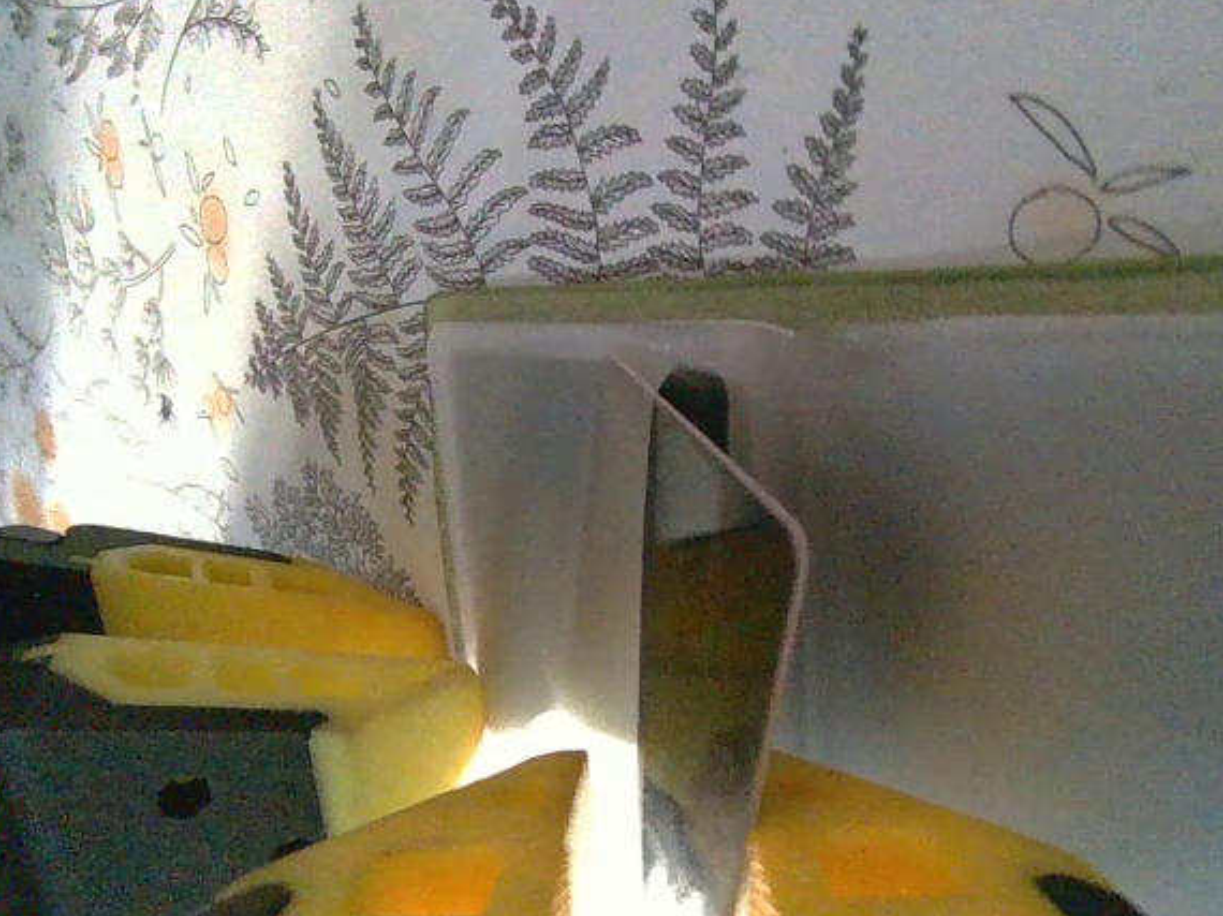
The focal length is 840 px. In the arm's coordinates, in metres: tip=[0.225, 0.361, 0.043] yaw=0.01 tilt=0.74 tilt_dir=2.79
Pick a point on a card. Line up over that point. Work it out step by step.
Card: pixel (711, 644)
Where the gripper would land: (678, 776)
Error right in the image: about 0.005 m
Error up in the image: about 0.018 m
Image right, in the arm's axes = (cos(yaw), sin(yaw)) = (cos(0.01), sin(0.01)) = (1.000, 0.010)
Image up, in the arm's axes = (-sin(yaw), cos(yaw)) = (-0.010, 1.000)
Move = error right * image right + error up * image up = 0.005 * (1.000, 0.010) + 0.018 * (-0.010, 1.000) = (0.005, 0.018) m
Goal = tip + move = (0.225, 0.361) + (0.005, 0.018) = (0.230, 0.379) m
Length of the move = sqrt(0.005^2 + 0.018^2) = 0.019 m
Lined up to begin with (within 0.02 m)? 0.019 < 0.02, so yes
